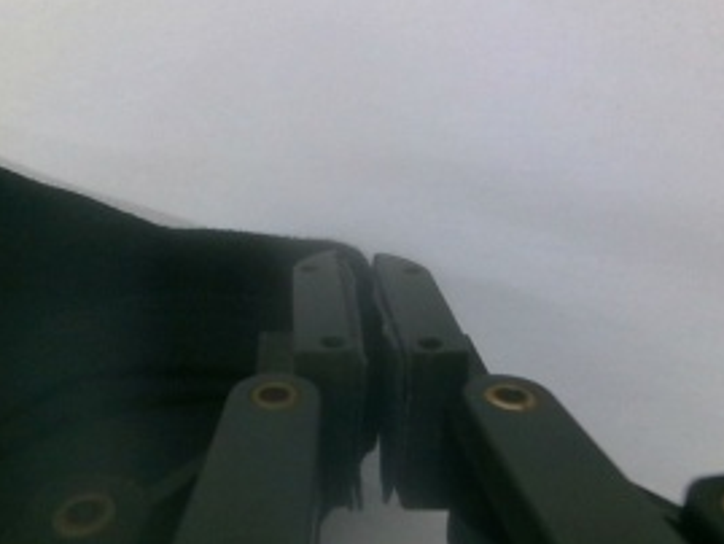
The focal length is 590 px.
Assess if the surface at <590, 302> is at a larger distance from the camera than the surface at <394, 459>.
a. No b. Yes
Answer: b.
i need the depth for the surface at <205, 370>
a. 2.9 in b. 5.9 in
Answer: b.
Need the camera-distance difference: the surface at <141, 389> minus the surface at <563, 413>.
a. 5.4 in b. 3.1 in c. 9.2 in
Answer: b.
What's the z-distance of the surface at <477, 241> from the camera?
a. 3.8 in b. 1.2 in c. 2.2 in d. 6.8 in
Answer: d.
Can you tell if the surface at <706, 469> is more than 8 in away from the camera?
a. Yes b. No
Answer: b.
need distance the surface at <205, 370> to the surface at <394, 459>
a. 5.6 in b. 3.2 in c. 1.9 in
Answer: b.
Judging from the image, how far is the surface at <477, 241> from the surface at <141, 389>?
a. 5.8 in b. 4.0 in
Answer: b.
